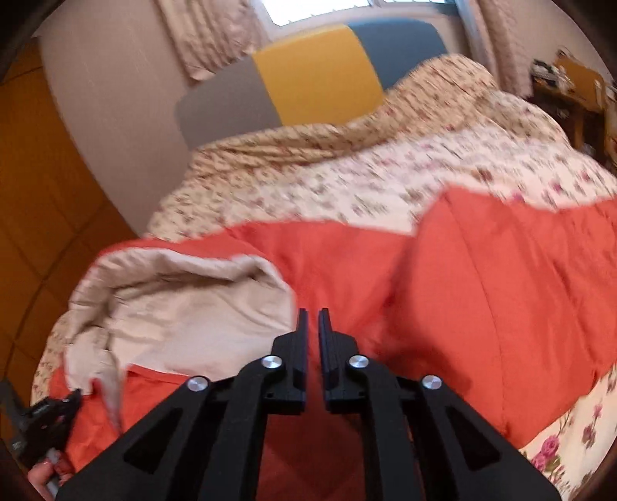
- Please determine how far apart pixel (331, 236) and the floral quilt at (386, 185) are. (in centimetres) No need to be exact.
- 12 cm
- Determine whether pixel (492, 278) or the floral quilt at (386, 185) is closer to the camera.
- pixel (492, 278)
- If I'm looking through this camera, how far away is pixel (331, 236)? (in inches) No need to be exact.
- 8 in
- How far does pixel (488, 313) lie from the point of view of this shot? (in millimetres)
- 83 mm
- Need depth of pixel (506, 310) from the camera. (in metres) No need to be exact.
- 0.08 m
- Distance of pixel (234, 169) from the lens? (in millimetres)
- 779 mm
